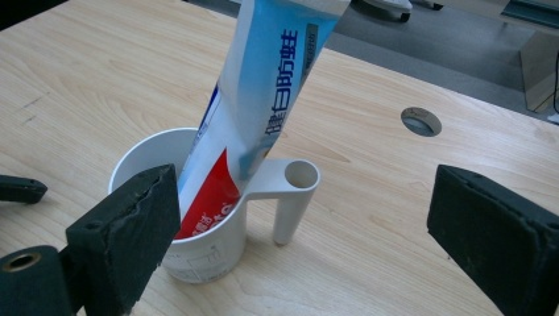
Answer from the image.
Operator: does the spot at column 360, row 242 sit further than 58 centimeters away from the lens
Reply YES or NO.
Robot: NO
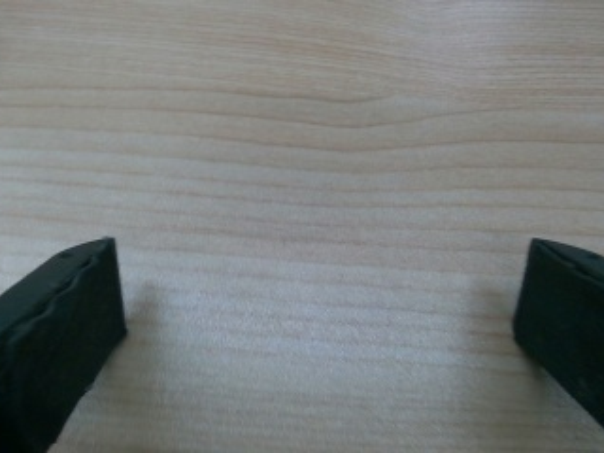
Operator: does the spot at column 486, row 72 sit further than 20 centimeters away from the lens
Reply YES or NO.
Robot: NO
